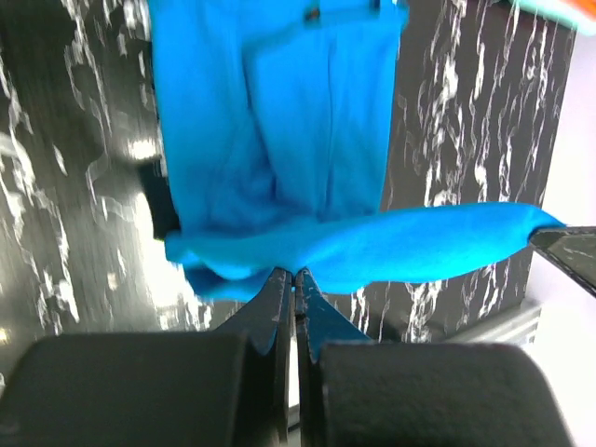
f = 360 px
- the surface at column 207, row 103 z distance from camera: 27.1 centimeters
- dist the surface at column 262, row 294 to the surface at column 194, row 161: 19.8 centimeters
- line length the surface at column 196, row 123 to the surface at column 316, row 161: 10.8 centimeters
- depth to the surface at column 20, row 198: 23.5 centimeters
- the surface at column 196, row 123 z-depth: 27.1 centimeters
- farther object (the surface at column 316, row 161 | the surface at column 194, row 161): The surface at column 316, row 161
